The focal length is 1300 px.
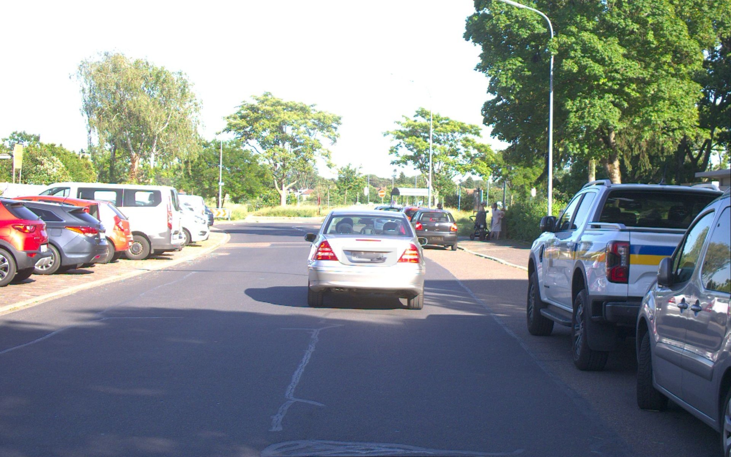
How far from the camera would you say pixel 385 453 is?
27.5ft

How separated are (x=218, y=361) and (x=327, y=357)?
46.6 inches

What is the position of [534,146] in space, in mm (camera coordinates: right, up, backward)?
(7051, 3166, -53595)

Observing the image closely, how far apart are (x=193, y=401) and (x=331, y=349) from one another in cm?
383

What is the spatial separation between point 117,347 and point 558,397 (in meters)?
5.12

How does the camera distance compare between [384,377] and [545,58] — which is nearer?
[384,377]

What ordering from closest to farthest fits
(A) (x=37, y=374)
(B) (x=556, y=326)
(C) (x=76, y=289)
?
(A) (x=37, y=374)
(B) (x=556, y=326)
(C) (x=76, y=289)

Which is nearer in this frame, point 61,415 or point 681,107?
point 61,415

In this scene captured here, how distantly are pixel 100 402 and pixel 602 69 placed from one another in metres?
37.7

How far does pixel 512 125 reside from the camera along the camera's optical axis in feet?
170

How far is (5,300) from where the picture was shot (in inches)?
768

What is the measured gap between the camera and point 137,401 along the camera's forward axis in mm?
10102

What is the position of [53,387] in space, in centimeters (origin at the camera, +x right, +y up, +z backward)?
(-256, -135, -1081)

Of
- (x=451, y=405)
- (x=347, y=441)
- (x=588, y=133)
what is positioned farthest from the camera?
(x=588, y=133)

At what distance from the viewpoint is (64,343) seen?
14.2 metres

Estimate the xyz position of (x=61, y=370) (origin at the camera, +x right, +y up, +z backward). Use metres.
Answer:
(-2.77, -1.33, -11.95)

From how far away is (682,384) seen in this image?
8.90m

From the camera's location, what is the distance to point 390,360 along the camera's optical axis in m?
13.1

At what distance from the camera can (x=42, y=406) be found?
32.2 ft

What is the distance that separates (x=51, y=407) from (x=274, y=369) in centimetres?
274

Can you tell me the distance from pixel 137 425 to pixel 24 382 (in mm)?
2322

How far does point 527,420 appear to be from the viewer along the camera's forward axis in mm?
9845

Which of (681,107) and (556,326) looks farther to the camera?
(681,107)
